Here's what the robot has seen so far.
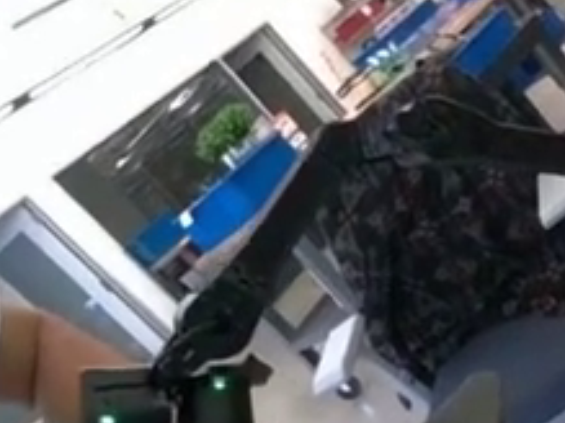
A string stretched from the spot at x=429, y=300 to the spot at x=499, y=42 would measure 6.8ft.
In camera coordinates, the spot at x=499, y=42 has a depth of 12.1ft.
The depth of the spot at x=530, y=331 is 5.9ft.
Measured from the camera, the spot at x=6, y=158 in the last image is 17.4ft away.
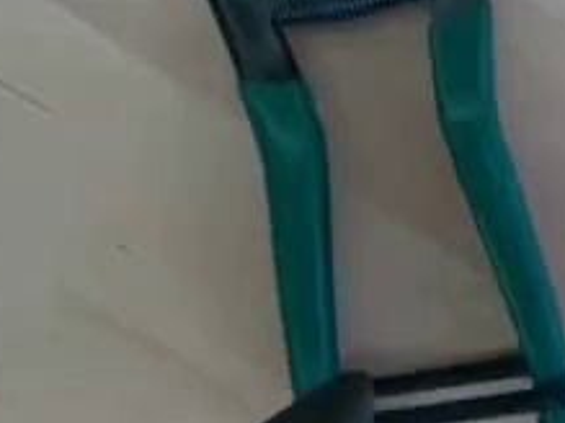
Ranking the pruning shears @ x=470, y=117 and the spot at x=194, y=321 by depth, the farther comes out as the spot at x=194, y=321.
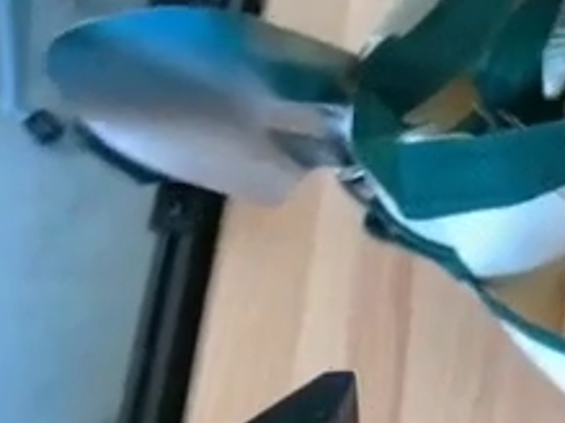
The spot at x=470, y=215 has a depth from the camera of 0.6ft.
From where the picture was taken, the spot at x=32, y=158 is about 5.9ft away.
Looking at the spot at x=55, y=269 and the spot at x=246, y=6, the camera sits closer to the spot at x=246, y=6.
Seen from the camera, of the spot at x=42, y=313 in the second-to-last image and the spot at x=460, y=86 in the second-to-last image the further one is the spot at x=42, y=313 in the second-to-last image.
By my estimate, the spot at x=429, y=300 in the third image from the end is 6.5ft from the camera.
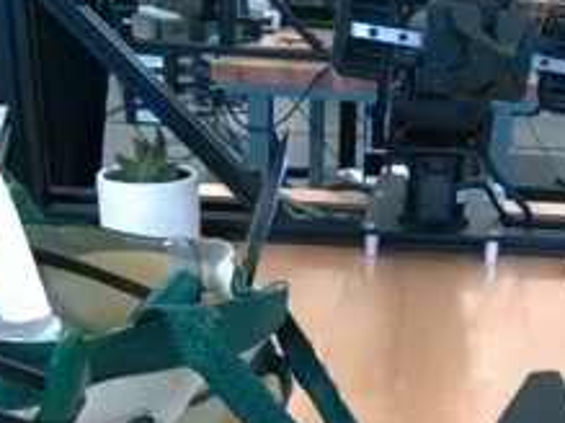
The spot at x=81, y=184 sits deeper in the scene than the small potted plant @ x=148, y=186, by 0.6ft.
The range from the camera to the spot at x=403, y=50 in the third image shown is 0.7ft.
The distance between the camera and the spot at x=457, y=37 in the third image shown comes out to 0.7ft.
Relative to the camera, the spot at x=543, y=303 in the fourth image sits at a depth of 2.0ft.
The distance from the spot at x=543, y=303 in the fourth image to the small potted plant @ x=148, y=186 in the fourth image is 1.0ft.
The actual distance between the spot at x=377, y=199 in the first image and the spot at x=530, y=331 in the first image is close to 1.5ft.
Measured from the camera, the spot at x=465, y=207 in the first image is 6.3ft away.
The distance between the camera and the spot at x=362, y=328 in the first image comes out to 6.5ft.
